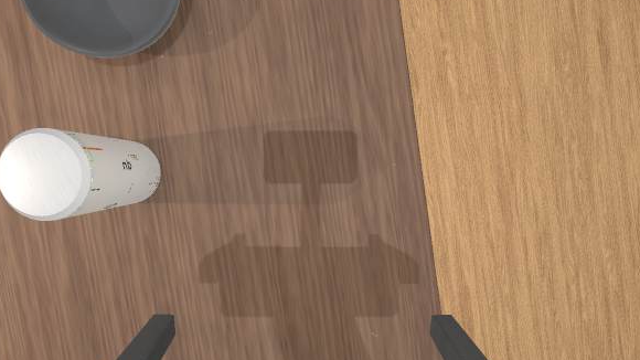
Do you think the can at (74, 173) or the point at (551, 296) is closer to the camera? the can at (74, 173)
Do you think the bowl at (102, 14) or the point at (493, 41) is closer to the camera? the bowl at (102, 14)
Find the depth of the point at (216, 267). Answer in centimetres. approx. 35.1 centimetres
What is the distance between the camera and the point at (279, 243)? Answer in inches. approx. 13.9 inches
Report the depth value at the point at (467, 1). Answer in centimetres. approx. 128.5 centimetres
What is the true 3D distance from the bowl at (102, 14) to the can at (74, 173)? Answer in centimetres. approx. 20.6 centimetres
